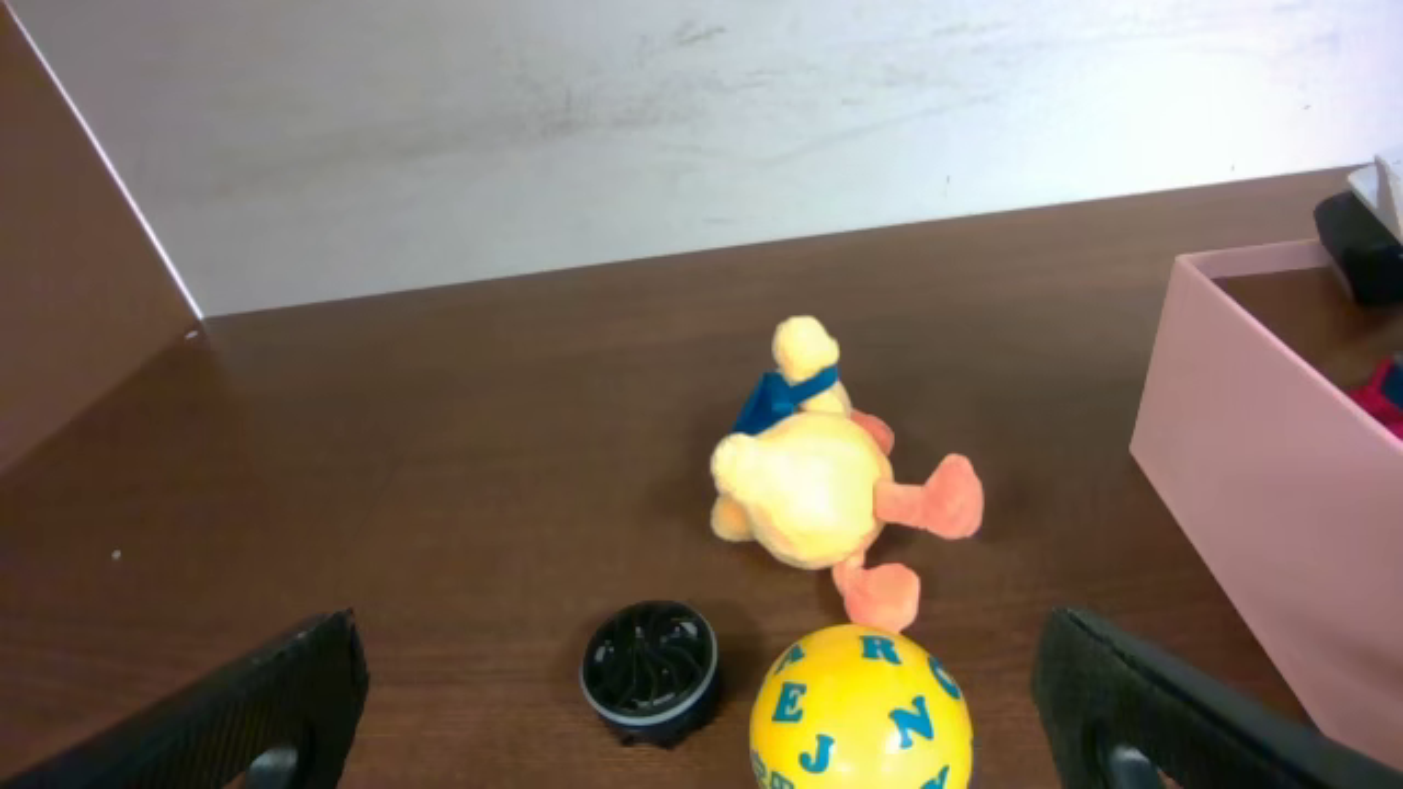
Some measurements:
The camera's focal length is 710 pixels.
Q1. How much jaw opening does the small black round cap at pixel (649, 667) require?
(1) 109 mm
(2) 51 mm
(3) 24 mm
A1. (2) 51 mm

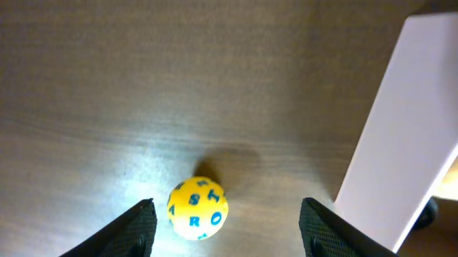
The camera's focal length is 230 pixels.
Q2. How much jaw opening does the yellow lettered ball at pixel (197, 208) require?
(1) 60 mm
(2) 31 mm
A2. (1) 60 mm

